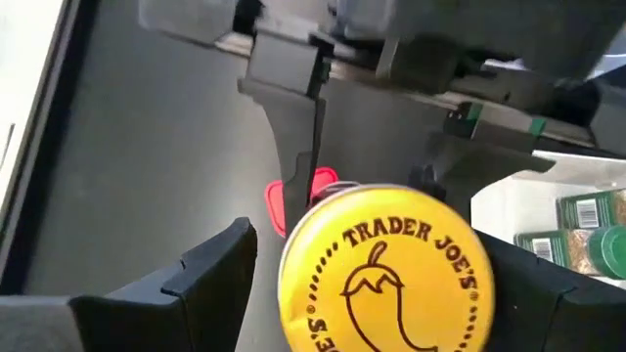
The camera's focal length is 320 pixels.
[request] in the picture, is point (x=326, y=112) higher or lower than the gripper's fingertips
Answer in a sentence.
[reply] Point (x=326, y=112) is higher in the picture.
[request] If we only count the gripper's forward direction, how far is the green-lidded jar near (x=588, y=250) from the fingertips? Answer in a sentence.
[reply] The forward offset of the green-lidded jar near (x=588, y=250) from the gripper's fingertips along the tool axis is 136 millimeters.
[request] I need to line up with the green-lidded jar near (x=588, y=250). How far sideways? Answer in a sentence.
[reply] The lateral move that lines the hand up with the green-lidded jar near (x=588, y=250) is 224 millimeters to the right.
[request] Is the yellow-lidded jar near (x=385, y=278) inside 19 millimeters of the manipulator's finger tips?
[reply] no
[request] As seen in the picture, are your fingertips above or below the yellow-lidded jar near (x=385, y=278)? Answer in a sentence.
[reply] In the picture, the fingertips are above the yellow-lidded jar near (x=385, y=278).
